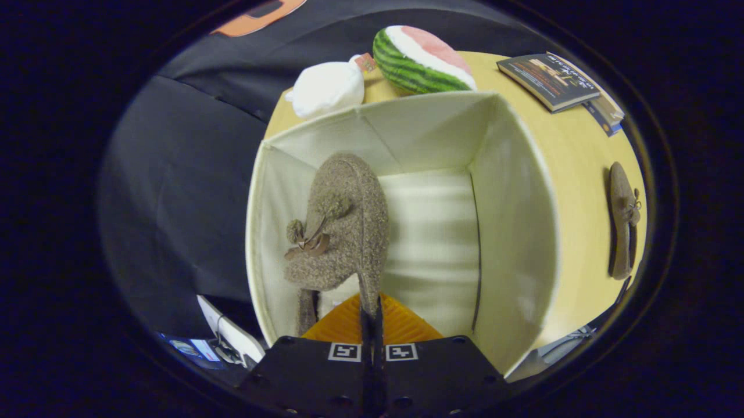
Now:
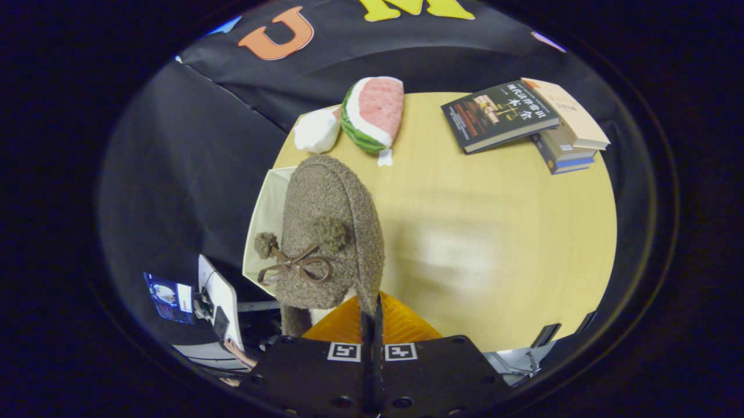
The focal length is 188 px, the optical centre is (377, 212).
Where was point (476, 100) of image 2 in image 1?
[533, 62]
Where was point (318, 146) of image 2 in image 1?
[342, 101]
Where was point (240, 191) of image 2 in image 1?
[219, 207]
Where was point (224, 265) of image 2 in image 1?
[229, 301]
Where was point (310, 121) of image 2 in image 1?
[322, 70]
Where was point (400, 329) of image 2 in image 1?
on the gripper
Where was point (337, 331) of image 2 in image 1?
on the gripper
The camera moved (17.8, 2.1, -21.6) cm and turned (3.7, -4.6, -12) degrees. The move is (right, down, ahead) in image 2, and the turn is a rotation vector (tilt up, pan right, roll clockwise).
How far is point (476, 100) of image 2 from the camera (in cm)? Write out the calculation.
Match in image 1: (533, 62)
Lens distortion: too large to triangulate
Depth by eye ≈ 33.7 cm
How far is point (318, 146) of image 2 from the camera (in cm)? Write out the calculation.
Match in image 1: (342, 101)
Lens distortion: too large to triangulate
Depth by eye ≈ 48.2 cm
